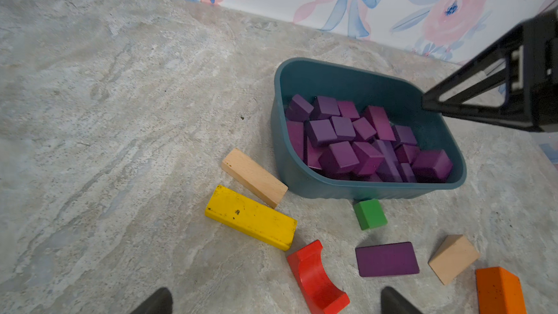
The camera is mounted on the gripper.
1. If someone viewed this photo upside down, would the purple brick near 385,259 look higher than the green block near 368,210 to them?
Yes.
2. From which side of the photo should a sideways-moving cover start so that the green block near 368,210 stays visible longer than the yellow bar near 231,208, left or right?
Left.
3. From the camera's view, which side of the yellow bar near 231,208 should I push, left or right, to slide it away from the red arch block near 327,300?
Right.
